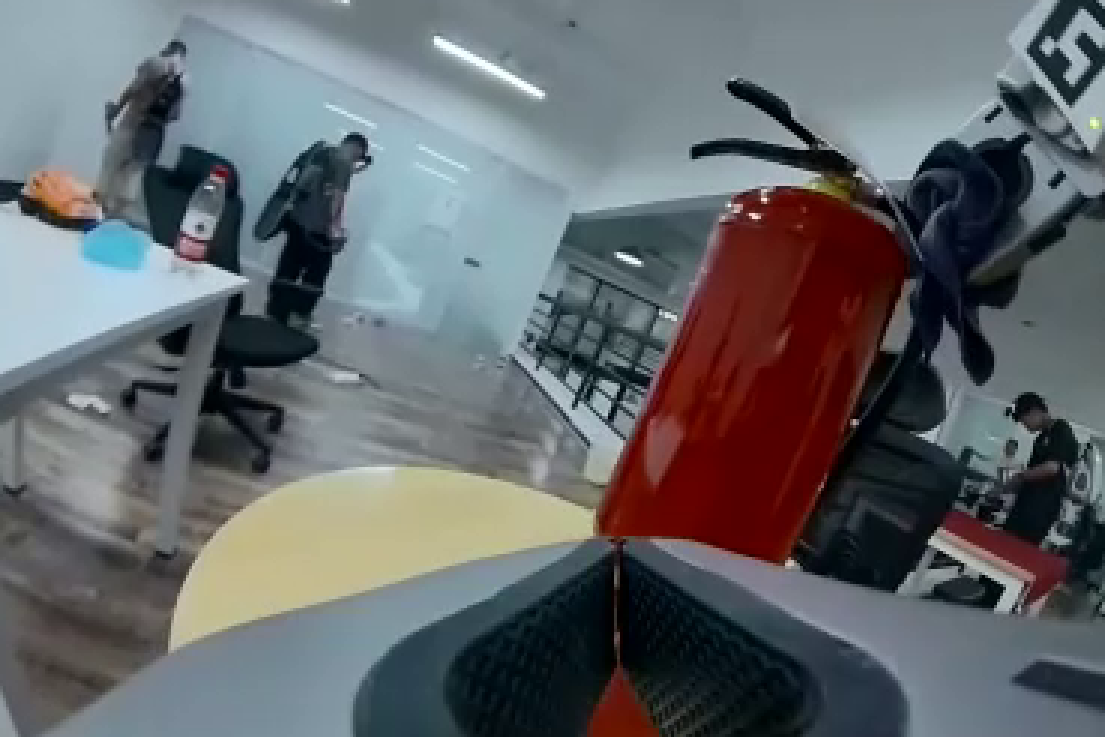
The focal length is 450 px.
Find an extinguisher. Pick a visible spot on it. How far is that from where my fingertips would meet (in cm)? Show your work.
Where the fingertips would meet: pixel (643, 526), depth ≈ 11.0 cm
Extinguisher: pixel (762, 361), depth ≈ 24.3 cm
Ahead = object depth - fingertip depth = 24.3 - 11.0 = 13.3 cm
Right of the fingertips ≈ 7.5 cm
Down from the fingertips ≈ -3.0 cm
Total distance = √(ahead² + right² + down²) = √(13.3² + 7.5² + (-3.0)²) = 15.6 cm
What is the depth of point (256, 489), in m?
1.31
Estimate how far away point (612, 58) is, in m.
4.75
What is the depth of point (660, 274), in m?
6.08
